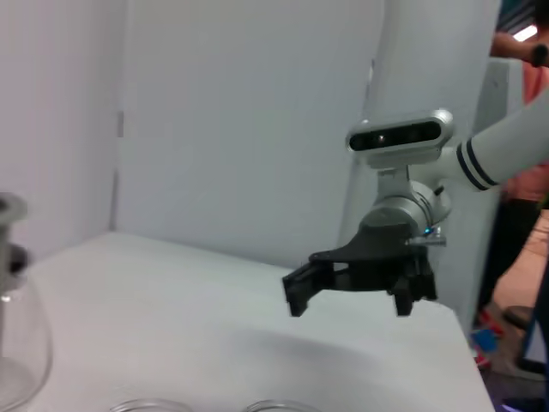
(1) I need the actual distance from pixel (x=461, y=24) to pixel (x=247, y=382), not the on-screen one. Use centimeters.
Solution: I get 69.0 centimeters.
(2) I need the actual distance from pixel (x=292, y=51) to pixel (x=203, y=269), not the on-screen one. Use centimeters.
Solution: I get 38.5 centimeters.
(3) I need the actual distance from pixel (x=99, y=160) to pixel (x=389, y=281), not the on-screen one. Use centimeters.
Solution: I get 59.5 centimeters.
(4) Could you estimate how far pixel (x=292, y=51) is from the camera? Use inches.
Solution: The camera is 33.9 inches from pixel (x=292, y=51).
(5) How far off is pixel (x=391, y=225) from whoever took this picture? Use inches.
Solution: It's 18.3 inches away.
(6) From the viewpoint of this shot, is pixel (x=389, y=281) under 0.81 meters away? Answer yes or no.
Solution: Yes
